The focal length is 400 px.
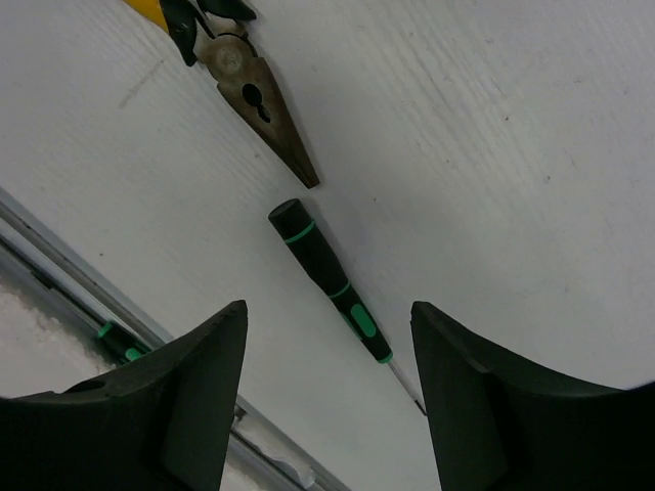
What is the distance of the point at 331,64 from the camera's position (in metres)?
0.16

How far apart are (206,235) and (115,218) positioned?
44 millimetres

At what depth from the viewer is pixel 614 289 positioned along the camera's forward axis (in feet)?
0.65

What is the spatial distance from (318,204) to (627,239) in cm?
14.7

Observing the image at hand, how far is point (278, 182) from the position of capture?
183 mm

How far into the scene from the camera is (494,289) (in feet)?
0.66

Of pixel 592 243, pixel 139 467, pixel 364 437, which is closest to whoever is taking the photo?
pixel 139 467

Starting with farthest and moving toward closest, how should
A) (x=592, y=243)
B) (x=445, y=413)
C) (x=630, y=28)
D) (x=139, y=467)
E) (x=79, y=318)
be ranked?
(x=79, y=318), (x=592, y=243), (x=630, y=28), (x=445, y=413), (x=139, y=467)

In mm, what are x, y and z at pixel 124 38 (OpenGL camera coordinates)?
(-84, 85, -161)

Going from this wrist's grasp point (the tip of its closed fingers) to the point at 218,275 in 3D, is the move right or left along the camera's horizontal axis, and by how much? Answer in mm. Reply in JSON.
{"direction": "left", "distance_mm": 55}

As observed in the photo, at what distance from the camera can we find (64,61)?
0.543ft

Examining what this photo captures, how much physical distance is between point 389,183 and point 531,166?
0.06m

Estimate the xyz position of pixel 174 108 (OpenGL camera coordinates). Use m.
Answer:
(-0.068, 0.060, -0.171)

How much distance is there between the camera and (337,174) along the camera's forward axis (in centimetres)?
18.0

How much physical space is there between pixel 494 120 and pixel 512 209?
4.2 centimetres

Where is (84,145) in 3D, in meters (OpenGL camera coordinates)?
(-0.111, 0.046, -0.179)

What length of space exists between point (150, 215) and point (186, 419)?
0.420 ft

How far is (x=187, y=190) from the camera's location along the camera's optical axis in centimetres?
18.5

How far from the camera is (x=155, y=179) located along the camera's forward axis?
184 mm

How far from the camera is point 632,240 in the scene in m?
0.19

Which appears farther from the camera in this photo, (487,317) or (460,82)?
(487,317)

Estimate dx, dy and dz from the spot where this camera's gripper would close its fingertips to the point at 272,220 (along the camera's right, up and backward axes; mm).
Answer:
(-24, 35, -27)

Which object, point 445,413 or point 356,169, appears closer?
point 445,413

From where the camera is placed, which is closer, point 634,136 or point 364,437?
point 634,136

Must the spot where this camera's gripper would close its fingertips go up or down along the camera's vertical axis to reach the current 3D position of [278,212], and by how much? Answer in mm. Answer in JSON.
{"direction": "up", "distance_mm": 39}

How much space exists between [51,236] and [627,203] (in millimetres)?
276

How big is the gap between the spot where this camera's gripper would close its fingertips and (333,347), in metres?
0.07
